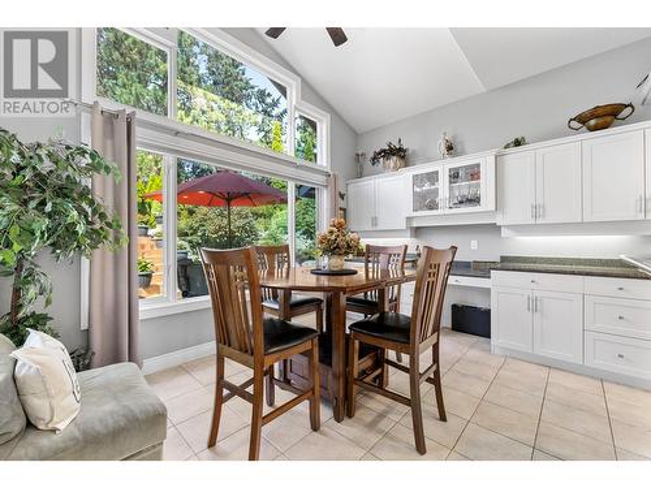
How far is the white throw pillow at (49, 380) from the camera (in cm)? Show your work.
Endpoints: (32, 329), (59, 431)
Physical size ≈ 41.2 cm
Apparent size = sqrt((59 - 32)^2 + (431 - 329)^2) = 106 px
Focal length ≈ 290 px
Distance = focal length * physical size / apparent size = 290 * 41.2 / 106 = 112.7 cm
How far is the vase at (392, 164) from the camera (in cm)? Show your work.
Endpoints: (382, 165), (405, 162)
Physical size ≈ 35.4 cm
Apparent size = sqrt((405 - 382)^2 + (165 - 162)^2) = 23 px
Distance = focal length * physical size / apparent size = 290 * 35.4 / 23 = 446.3 cm
